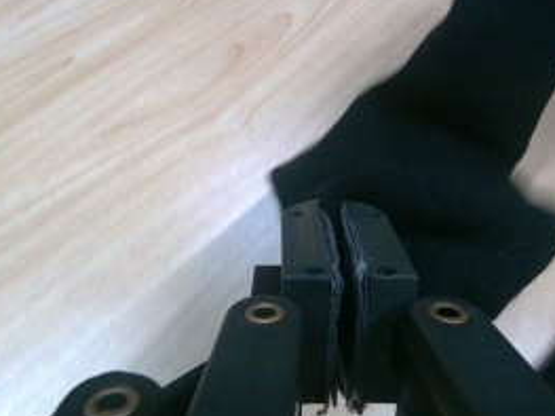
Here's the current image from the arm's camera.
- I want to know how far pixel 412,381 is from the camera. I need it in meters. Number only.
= 0.074
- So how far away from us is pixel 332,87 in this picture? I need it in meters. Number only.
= 0.257
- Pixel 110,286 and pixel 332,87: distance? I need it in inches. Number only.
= 6.1
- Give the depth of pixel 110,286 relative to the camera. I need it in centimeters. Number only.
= 18.8
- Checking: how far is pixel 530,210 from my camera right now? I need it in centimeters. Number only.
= 21.5
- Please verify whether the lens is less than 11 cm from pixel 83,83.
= No.
